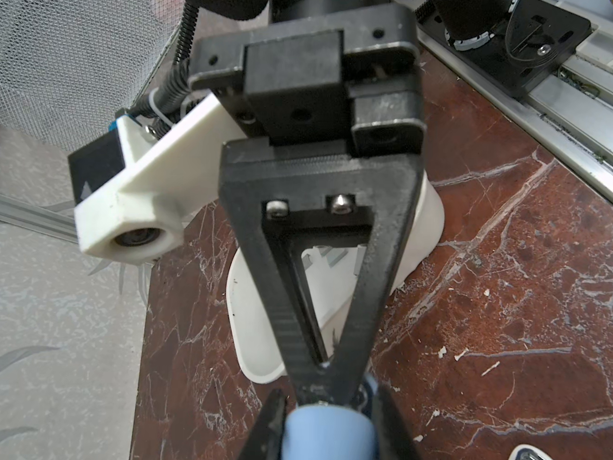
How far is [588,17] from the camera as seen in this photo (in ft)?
0.763

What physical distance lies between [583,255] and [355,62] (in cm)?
21.2

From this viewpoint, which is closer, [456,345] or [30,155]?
[456,345]

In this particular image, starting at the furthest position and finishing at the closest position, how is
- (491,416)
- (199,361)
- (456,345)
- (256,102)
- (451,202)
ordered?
(199,361) > (451,202) > (456,345) > (491,416) > (256,102)

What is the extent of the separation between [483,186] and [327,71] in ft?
0.755

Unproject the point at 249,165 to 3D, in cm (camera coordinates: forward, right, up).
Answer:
(10.6, -1.8, 2.0)

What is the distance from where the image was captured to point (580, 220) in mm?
198

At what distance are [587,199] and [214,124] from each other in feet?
0.795

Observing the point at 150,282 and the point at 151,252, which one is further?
the point at 150,282

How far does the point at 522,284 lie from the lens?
0.212 metres

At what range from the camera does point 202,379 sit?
46.8 centimetres

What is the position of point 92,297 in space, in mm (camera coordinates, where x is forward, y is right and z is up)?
(705, -448, -132)

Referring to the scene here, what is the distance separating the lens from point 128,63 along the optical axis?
0.551 m

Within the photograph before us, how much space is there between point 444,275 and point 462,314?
1.33 inches

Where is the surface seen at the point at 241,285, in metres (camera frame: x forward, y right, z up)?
(0.382, -0.075, -0.062)

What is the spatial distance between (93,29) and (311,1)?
0.556 meters

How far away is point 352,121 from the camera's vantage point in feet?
0.277

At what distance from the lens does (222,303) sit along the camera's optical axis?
1.637 feet

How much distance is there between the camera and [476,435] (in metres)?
0.204

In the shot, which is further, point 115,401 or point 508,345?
point 115,401

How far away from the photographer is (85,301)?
69.0 centimetres

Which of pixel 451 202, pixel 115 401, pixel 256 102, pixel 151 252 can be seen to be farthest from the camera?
pixel 115 401

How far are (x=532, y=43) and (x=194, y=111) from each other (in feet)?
0.951
